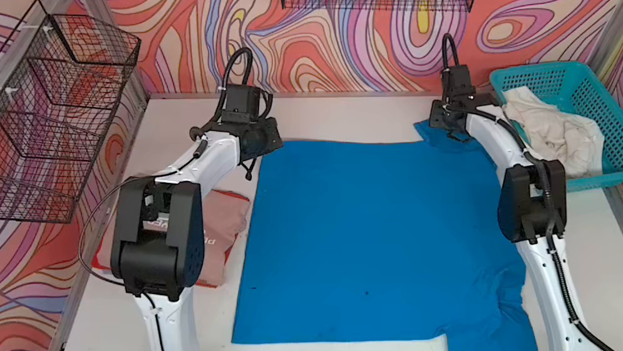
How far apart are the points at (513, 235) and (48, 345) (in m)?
0.88
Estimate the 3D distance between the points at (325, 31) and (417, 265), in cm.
59.9
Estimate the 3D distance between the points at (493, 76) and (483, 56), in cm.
8.9
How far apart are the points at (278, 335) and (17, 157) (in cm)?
53.4
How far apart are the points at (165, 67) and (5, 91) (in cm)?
50.9
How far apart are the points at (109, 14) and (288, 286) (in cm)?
74.6
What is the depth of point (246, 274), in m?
0.91
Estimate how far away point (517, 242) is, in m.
0.76
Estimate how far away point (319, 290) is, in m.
0.89
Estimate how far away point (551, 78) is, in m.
1.20
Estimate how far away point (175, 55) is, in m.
1.18
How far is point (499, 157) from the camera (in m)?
0.80
